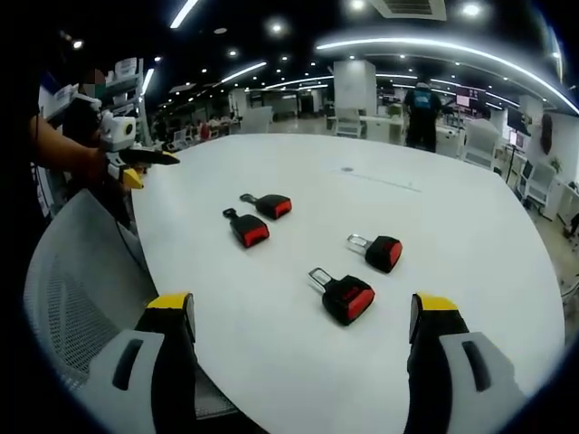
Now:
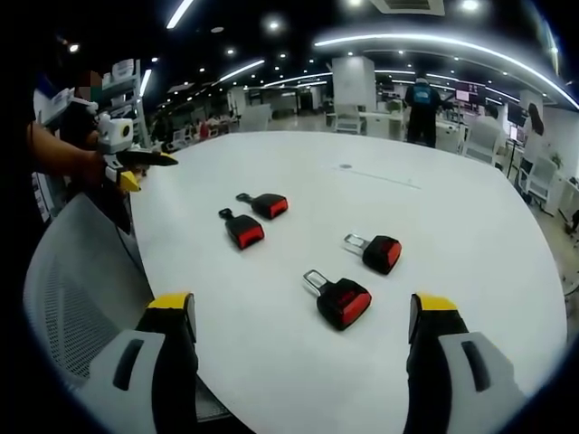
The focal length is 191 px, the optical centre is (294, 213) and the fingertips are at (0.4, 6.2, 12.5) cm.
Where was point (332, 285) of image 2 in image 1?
[337, 282]
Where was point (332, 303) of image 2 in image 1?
[337, 298]
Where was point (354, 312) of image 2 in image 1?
[358, 307]
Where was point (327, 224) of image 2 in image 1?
[331, 225]
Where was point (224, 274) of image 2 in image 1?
[229, 272]
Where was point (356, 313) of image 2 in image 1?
[361, 308]
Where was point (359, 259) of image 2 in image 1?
[362, 257]
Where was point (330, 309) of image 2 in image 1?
[336, 305]
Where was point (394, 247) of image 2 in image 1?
[396, 247]
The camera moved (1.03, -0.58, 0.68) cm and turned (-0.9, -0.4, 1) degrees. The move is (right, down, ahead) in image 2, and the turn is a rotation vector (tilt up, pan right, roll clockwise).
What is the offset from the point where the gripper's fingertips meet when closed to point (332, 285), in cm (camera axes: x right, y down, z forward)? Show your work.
Same point in image 1: (337, 282)
Lens distortion: small
Without the rotation = (337, 282) rotated by (0.9, 0.4, -1) degrees = (339, 278)
Parallax in x = 339 - 332 = 7 px, too small to triangulate
Estimated depth ≈ 22.2 cm
Right of the camera ≈ 4.7 cm
Down from the camera ≈ 8.9 cm
Offset = (right, down, depth) - fingertips = (4.7, 8.9, 22.2) - (0.4, 6.2, 12.5) = (4.3, 2.7, 9.7) cm
Would the fingertips close on that exact spot? no
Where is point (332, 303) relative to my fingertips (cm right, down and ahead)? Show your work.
Same point in image 1: (337, 298)
Lens distortion: small
Without the rotation = (337, 298) rotated by (0.9, 0.4, -1) degrees = (340, 294)
Parallax in y = 294 - 303 = -9 px, too small to triangulate
Estimated depth ≈ 19.3 cm
Right of the camera ≈ 4.2 cm
Down from the camera ≈ 10.0 cm
Offset = (right, down, depth) - fingertips = (4.2, 10.0, 19.3) - (0.4, 6.2, 12.5) = (3.8, 3.8, 6.8) cm
Would the fingertips close on that exact spot? no
